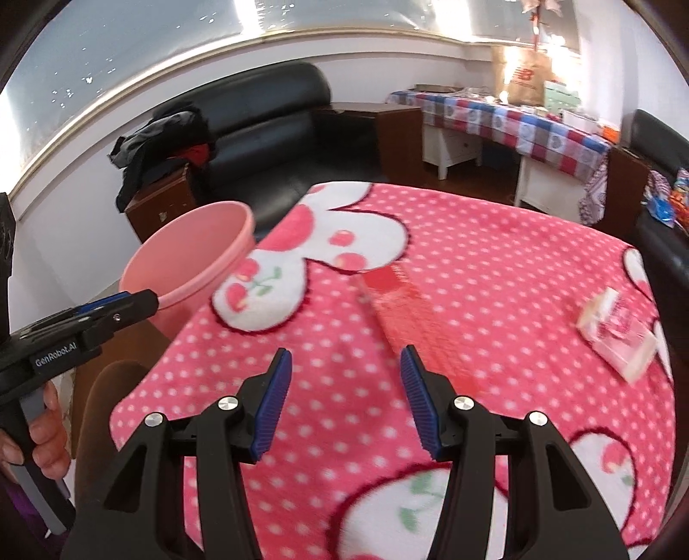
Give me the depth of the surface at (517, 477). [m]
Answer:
Approximately 0.051 m
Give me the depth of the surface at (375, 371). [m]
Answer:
Approximately 0.190 m
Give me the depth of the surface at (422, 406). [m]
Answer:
Approximately 0.084 m
